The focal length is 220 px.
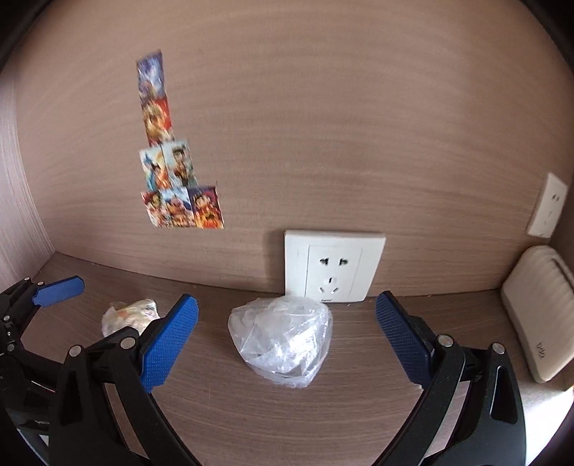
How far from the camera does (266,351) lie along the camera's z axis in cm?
13.6

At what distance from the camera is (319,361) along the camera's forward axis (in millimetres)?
154

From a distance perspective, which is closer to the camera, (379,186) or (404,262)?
(379,186)

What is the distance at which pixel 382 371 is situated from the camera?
15.4cm

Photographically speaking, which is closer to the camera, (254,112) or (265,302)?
(254,112)

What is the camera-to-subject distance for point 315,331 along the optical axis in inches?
6.09

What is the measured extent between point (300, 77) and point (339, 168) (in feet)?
0.227

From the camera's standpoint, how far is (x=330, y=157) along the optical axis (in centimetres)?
14.4

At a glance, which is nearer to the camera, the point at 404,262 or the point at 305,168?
the point at 305,168

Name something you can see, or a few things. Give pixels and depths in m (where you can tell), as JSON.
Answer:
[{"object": "white wall socket", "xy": [334, 265], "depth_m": 0.189}, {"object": "crumpled clear plastic bag", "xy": [283, 341]}, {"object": "shelf", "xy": [251, 412], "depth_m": 0.130}]

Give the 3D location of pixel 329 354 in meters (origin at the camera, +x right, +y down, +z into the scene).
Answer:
(0.038, 0.106, 0.174)

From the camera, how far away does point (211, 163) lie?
15.5 cm

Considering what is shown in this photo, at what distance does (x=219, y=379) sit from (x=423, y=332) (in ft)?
0.534

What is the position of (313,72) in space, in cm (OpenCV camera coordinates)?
(1.7, -10.3, 11.0)

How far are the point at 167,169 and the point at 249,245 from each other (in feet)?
0.330

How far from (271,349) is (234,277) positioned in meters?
0.107

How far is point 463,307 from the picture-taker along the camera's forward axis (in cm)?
19.3

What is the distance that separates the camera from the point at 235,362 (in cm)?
16.8
